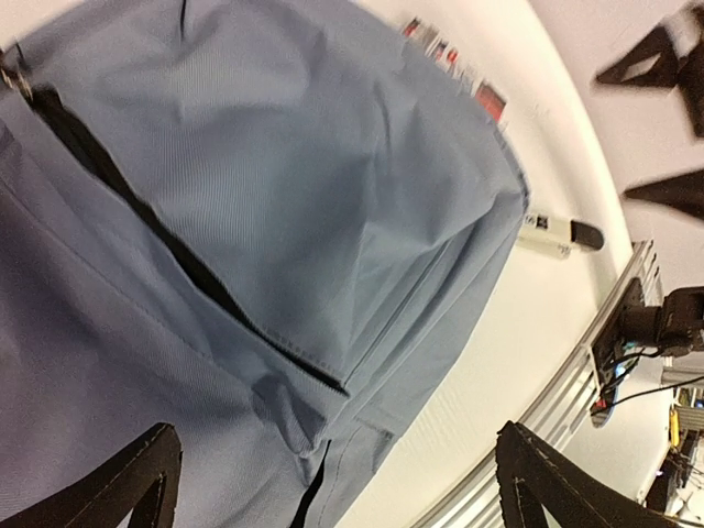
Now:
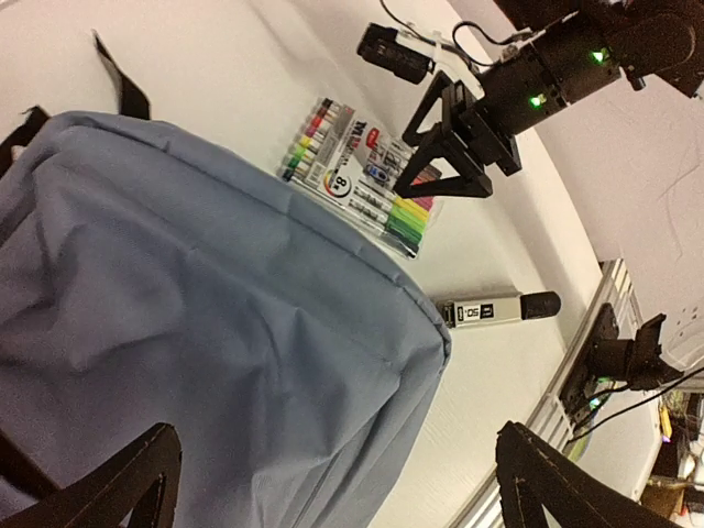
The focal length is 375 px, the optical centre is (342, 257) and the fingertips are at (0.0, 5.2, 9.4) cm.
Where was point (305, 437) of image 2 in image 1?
[414, 213]
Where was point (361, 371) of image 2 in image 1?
[464, 174]
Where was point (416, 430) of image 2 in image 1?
[491, 282]
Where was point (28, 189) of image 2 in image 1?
out of view
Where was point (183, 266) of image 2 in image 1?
[320, 51]
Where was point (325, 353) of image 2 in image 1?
[436, 147]
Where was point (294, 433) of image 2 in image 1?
[404, 207]
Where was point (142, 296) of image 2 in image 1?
[270, 69]
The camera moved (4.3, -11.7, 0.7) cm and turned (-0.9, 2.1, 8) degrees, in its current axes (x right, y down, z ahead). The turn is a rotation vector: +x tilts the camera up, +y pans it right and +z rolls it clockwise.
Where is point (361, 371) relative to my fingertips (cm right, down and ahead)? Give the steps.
Same point in image 1: (464, 174)
Lens distortion: small
With the camera's turn undone = (464, 174) rotated by (0.9, -2.1, -8) degrees = (436, 154)
Shift in y = 154 - 371 = -217 px
Pixels from centre = 154 - 257 = -103 px
Depth = (focal length * move down - pixels from centre * move ahead) / shift = (375 * (-11.7) - (-103) * 0.7) / (-217) = (-4387.5 - (-72.1)) / (-217) = -4315.4 / (-217) = 19.9 cm
Right of the camera ~ 1.0 cm
Down from the camera ~ 6.3 cm
Offset = (right, down, depth) - fingertips = (1.0, 6.3, 19.9) - (0.0, 5.2, 9.4) = (1.0, 1.1, 10.5) cm
Would closing now pinch that exact spot? no
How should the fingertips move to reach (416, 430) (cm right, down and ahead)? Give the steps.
Same point in image 1: (491, 282)
Lens distortion: too large to triangulate
Depth ~ 23.5 cm
Right of the camera ~ 5.0 cm
Down from the camera ~ 11.9 cm
Offset = (right, down, depth) - fingertips = (5.0, 11.9, 23.5) - (0.0, 5.2, 9.4) = (5.0, 6.7, 14.1) cm
Would closing now pinch that exact spot? no
